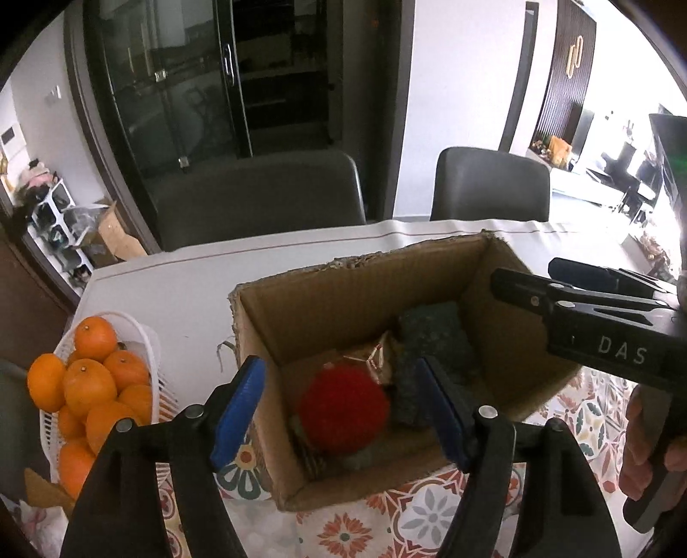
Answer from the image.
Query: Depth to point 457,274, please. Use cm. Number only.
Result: 24.1
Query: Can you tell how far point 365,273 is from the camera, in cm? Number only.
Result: 19.6
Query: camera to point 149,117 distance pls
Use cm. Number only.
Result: 81.3
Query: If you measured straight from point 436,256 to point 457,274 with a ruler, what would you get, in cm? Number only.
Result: 5.0
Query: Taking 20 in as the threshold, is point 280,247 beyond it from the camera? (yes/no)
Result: no
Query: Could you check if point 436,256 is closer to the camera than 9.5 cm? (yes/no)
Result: no
